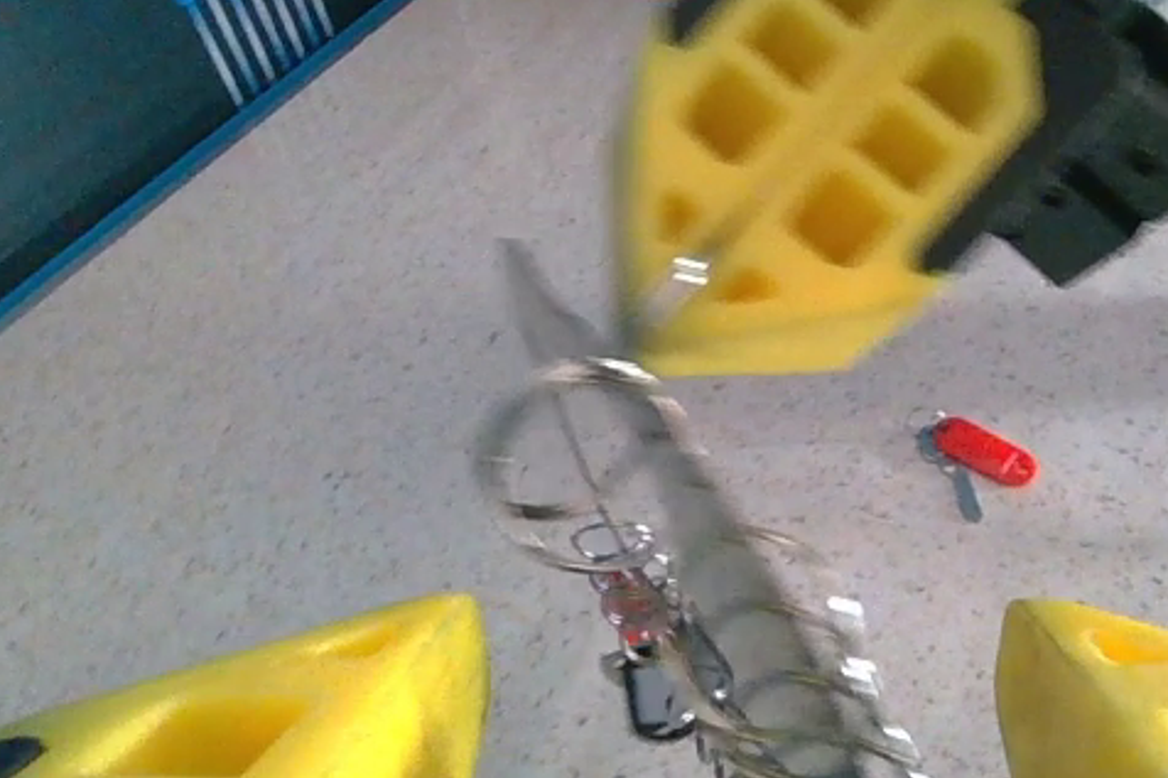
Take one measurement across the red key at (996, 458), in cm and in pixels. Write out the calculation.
Actual size ≈ 4.9 cm
Endpoints: (932, 427), (1033, 477)
Size in the image = √((1033 - 932)² + (477 - 427)²) = 113 px
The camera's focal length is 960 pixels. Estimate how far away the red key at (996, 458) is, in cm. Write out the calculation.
Depth = focal length × actual size / size in the image = 960 × 4.9 / 113 = 41.6 cm
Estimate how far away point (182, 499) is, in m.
0.452
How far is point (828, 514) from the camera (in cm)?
42.1
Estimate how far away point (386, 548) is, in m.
0.424
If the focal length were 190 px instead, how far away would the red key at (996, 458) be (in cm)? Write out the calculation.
Depth = focal length × actual size / size in the image = 190 × 4.9 / 113 = 8.2 cm
